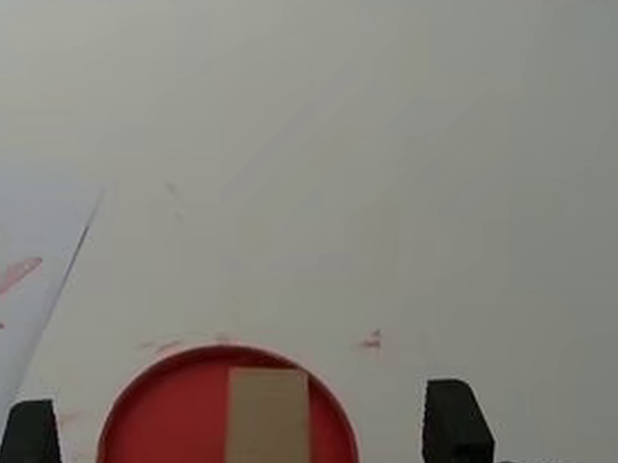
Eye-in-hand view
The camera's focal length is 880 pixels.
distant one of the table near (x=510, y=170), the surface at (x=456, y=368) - The table near (x=510, y=170).
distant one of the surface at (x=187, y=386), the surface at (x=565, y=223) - The surface at (x=565, y=223).
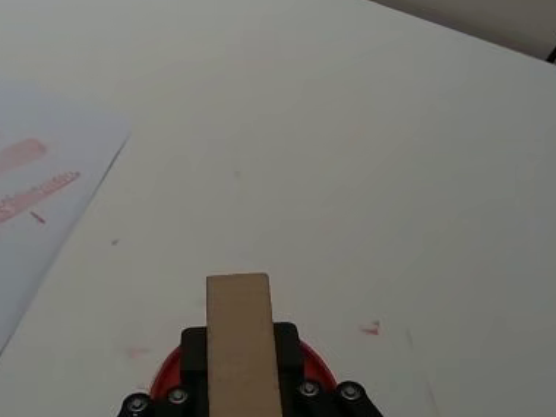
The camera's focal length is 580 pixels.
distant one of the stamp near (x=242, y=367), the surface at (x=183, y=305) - The surface at (x=183, y=305).
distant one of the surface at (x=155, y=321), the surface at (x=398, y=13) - The surface at (x=398, y=13).
